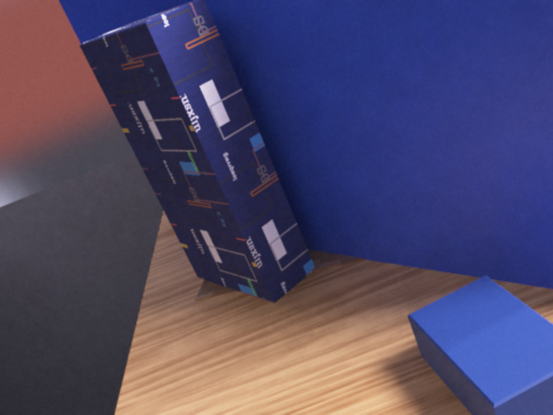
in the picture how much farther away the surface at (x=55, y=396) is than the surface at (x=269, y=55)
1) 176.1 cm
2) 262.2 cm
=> 1) 176.1 cm
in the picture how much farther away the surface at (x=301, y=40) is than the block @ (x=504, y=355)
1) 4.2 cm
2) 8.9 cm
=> 2) 8.9 cm
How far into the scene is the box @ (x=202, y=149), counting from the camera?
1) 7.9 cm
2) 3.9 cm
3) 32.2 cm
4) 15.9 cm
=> 3) 32.2 cm
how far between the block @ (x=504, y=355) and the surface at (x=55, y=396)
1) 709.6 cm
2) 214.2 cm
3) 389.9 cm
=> 2) 214.2 cm
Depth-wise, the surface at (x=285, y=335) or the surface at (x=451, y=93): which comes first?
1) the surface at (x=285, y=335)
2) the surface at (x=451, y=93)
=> 2) the surface at (x=451, y=93)
